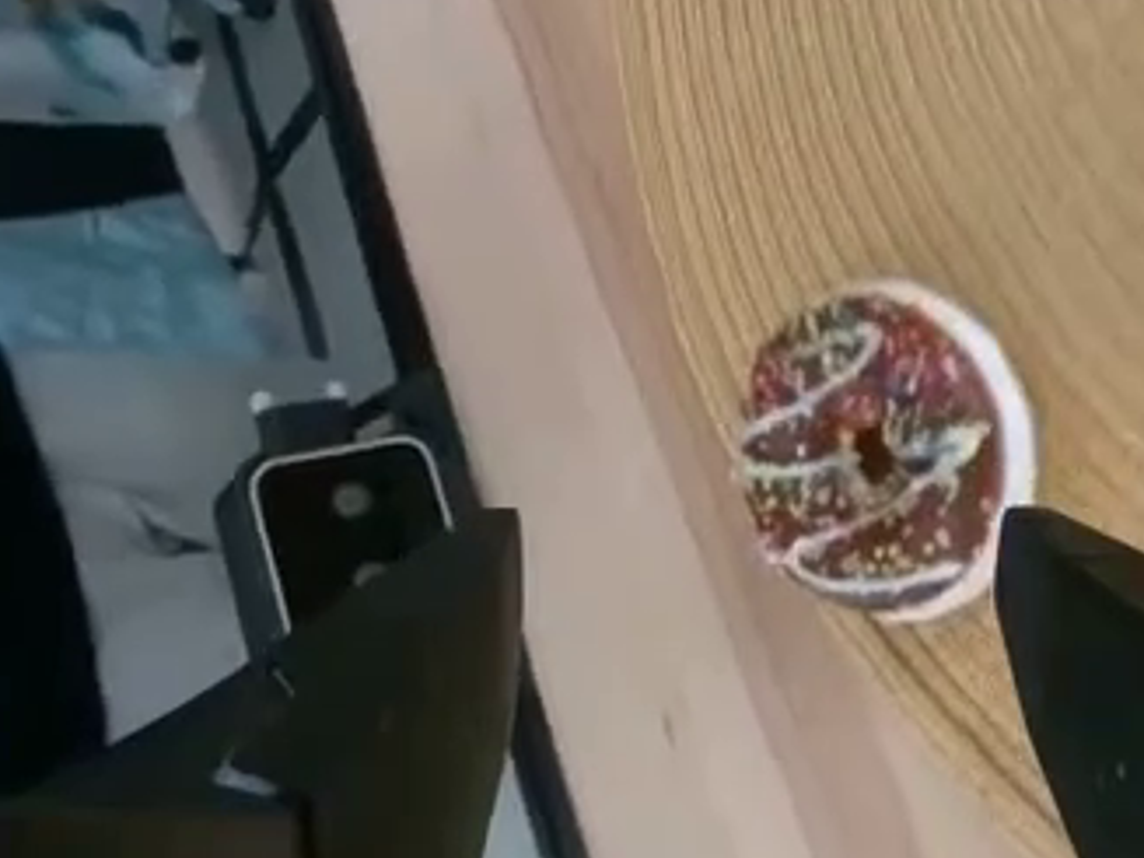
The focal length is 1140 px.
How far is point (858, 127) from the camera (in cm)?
17.9
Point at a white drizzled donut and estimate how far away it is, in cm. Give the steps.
Location: (886, 418)
Edge pixels: (815, 591), (951, 306)
Size in the image = sqrt((951 - 815)^2 + (591 - 306)^2) = 316 px
True size ≈ 4.6 cm
Distance from the camera = focal length * true size / size in the image = 1140 * 4.6 / 316 = 16.6 cm
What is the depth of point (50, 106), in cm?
231.4
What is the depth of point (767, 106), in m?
0.193
